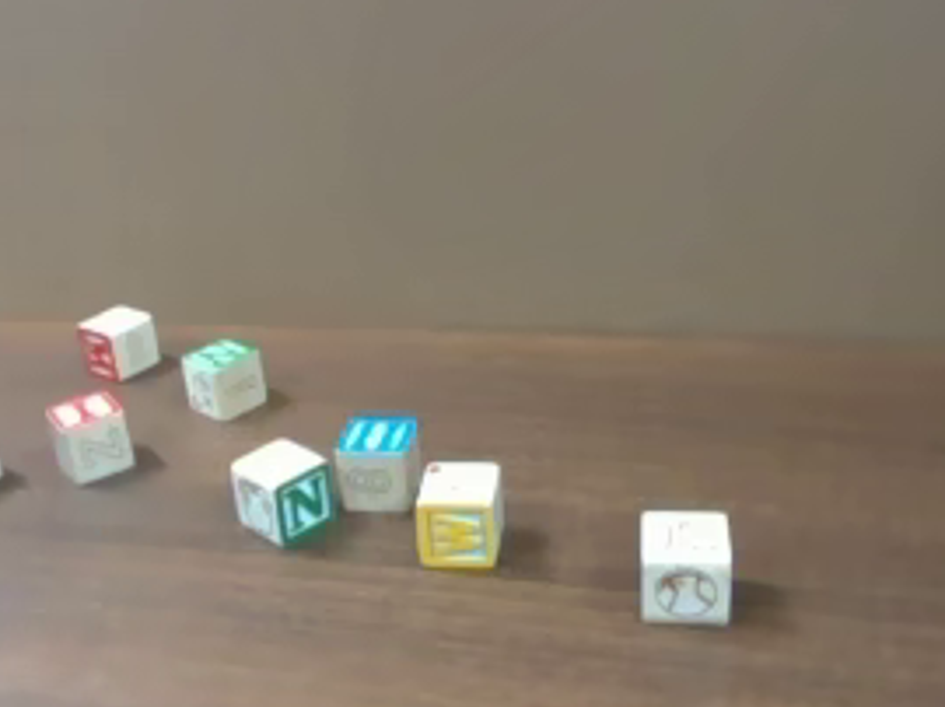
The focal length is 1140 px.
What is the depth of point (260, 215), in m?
0.667
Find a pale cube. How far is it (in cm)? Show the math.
Position in the image: (684, 537)
Endpoints: (686, 512), (686, 621)
Apparent size = 621 − 512 = 109 px
True size ≈ 3.8 cm
Depth = focal length × true size / apparent size = 1140 × 3.8 / 109 = 39.7 cm
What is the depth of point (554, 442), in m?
0.530
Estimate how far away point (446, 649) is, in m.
0.400
